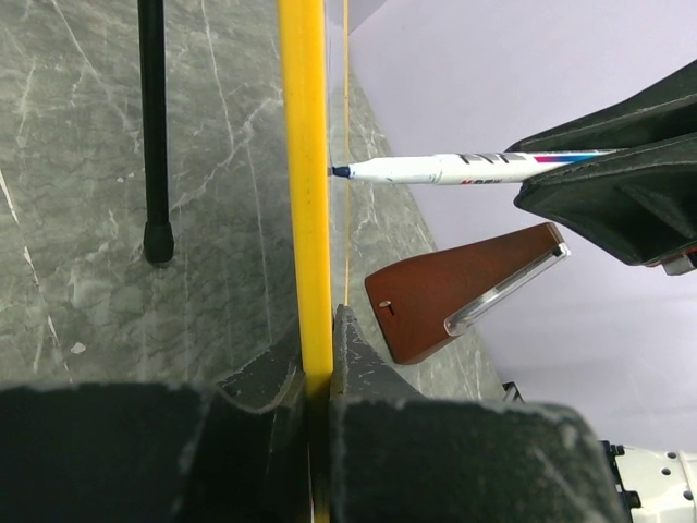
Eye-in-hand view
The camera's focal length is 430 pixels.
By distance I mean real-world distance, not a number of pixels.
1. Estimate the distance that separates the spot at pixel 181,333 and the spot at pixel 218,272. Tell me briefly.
About 6.2cm apart.
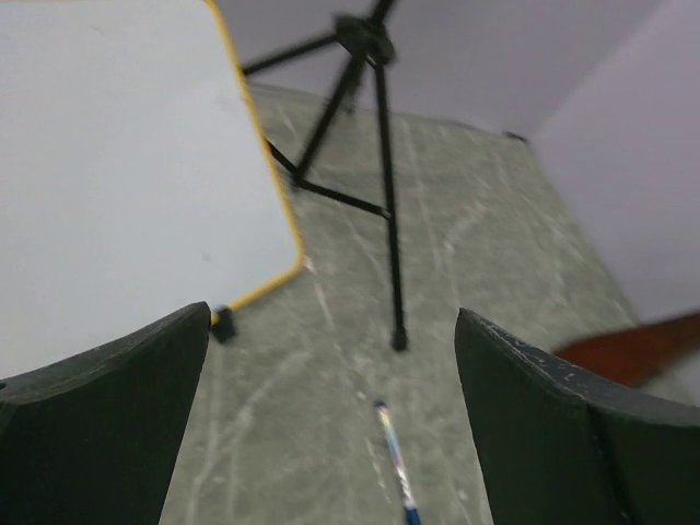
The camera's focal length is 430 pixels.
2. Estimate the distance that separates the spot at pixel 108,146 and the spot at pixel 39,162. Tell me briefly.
About 4.8cm apart.
